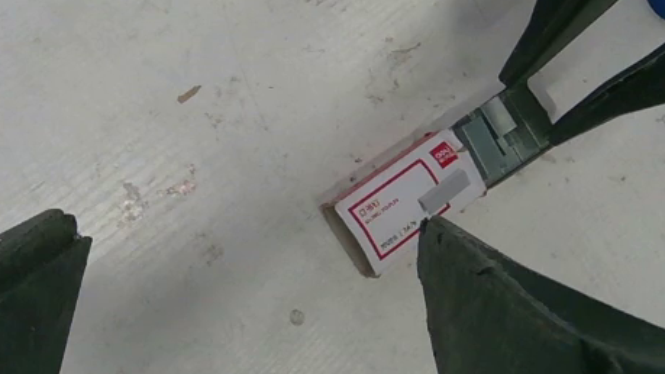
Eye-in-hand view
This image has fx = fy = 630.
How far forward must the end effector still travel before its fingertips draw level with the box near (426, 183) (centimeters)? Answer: About 9.2 cm.
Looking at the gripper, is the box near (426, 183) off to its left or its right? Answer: Right.
